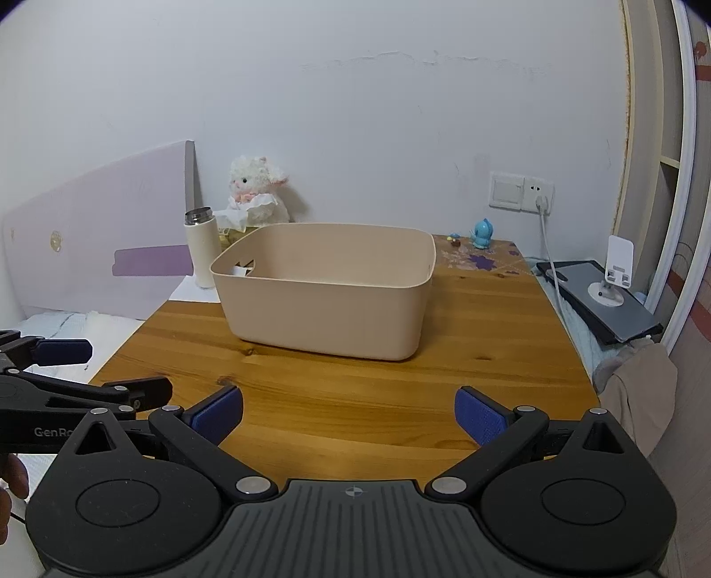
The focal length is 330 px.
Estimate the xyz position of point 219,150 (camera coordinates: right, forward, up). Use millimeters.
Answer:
(-365, 773, 438)

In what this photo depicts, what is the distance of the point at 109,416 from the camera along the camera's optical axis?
2.82 inches

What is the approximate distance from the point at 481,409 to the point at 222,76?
92.9 centimetres

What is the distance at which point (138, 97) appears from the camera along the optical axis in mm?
687

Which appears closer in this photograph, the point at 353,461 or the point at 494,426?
the point at 494,426

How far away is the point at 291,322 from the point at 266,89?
63.8 centimetres

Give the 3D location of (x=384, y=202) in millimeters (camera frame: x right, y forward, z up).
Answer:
(75, 799, 272)

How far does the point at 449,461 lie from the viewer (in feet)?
0.98

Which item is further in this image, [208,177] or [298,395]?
[208,177]

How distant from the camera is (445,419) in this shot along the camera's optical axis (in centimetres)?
34.5

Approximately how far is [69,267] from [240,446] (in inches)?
48.47

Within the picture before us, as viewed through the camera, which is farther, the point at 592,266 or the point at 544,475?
the point at 592,266

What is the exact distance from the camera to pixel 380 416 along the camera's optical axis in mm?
356

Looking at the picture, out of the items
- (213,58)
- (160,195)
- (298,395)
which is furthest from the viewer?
(160,195)

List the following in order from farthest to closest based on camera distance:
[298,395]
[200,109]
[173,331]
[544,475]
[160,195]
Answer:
[160,195], [200,109], [173,331], [298,395], [544,475]

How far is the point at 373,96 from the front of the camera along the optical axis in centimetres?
65.5

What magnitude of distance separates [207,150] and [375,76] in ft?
1.60

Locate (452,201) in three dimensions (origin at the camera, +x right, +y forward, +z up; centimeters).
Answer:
(24.4, 76.8, 27.4)

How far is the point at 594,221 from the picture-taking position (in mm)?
708

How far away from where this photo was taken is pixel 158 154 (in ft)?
2.44

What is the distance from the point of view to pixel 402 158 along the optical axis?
731 mm

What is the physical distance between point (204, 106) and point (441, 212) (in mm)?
696

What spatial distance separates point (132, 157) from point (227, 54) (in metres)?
0.42
